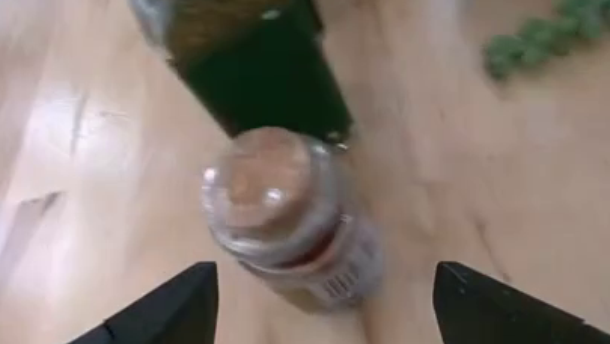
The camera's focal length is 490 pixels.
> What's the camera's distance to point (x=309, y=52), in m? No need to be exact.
0.15
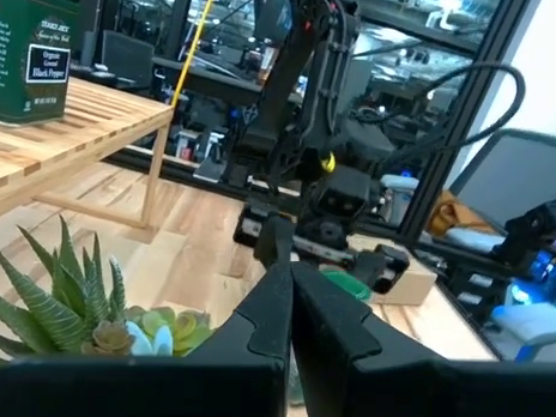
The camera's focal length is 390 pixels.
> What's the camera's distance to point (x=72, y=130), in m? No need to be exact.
0.25
